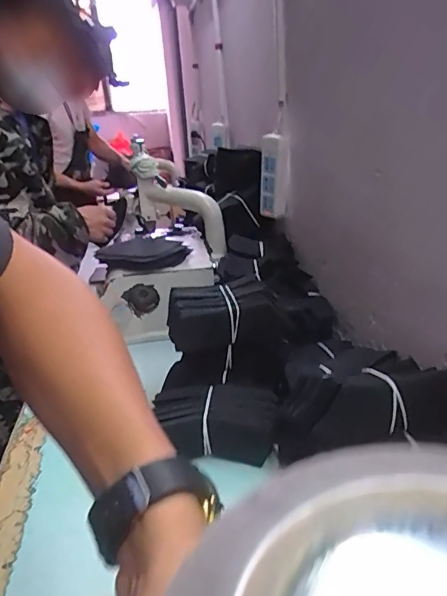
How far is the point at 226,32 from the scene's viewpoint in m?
1.41

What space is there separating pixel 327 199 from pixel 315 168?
7.4 centimetres

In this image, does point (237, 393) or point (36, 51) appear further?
point (36, 51)

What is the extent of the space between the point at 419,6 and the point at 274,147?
2.058 ft

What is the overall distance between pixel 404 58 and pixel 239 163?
2.020ft

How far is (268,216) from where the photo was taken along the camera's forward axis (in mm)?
1029

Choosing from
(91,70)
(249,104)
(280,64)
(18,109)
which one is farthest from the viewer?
(91,70)

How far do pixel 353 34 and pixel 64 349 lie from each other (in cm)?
58.3

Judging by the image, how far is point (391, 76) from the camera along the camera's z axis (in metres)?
0.51

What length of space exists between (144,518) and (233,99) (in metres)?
1.41

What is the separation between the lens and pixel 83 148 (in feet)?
6.28

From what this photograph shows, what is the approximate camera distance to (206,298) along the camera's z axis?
63.2 centimetres

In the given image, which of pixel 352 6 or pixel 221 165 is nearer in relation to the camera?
pixel 352 6

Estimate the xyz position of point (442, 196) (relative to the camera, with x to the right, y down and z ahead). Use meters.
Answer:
(0.252, -0.116, 0.523)

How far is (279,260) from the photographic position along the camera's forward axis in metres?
0.90

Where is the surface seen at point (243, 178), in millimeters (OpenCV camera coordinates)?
(45, -273, 1047)

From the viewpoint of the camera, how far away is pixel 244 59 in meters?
1.23

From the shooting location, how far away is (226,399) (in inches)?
24.47

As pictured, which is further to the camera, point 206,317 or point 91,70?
point 91,70

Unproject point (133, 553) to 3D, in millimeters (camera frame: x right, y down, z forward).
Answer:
(-40, 114, 201)

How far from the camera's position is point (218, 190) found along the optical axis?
1.12m

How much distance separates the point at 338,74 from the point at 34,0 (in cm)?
63.8

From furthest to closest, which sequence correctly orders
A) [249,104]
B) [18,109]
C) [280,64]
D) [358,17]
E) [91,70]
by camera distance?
[91,70]
[249,104]
[18,109]
[280,64]
[358,17]
